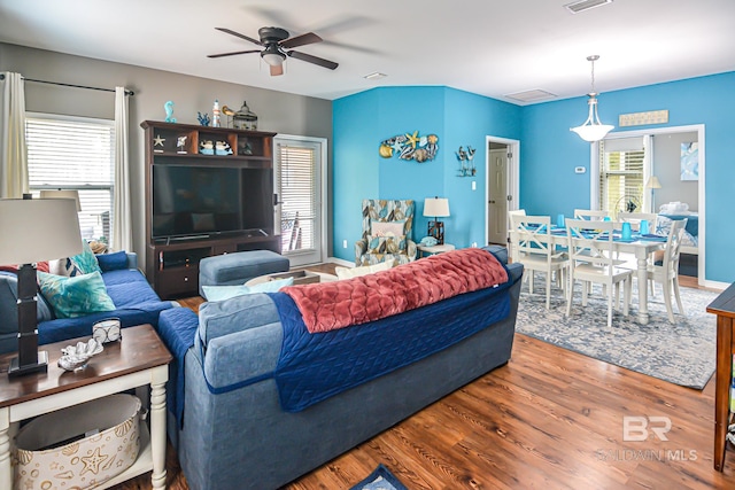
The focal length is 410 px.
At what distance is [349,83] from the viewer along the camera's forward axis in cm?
560

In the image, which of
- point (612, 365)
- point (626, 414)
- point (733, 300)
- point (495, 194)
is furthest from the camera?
point (495, 194)

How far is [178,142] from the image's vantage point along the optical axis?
5.07m

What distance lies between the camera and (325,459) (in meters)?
1.88

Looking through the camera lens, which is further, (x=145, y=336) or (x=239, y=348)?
(x=145, y=336)

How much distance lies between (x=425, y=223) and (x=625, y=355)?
3236 millimetres

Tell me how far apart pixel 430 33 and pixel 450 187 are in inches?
95.5

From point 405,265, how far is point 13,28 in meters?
4.21

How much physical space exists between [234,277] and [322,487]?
280cm

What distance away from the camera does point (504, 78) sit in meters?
5.34

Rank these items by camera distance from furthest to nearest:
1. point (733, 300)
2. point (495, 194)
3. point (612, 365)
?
1. point (495, 194)
2. point (612, 365)
3. point (733, 300)

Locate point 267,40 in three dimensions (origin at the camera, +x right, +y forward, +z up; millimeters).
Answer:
(-865, 3562, 1759)

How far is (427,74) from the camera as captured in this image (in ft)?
16.9

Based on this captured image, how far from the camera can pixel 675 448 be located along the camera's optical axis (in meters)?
2.04

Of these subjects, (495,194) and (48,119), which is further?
(495,194)

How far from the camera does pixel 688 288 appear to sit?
5.10m

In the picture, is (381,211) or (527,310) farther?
(381,211)

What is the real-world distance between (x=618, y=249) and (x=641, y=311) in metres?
0.60

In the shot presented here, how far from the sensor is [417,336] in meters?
2.07

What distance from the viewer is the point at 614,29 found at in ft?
12.1

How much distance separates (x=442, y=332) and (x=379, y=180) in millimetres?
3897

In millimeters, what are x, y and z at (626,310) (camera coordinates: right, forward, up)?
(2474, 3955, -625)

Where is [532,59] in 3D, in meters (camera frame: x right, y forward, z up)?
(1.81, 4.55, 2.04)
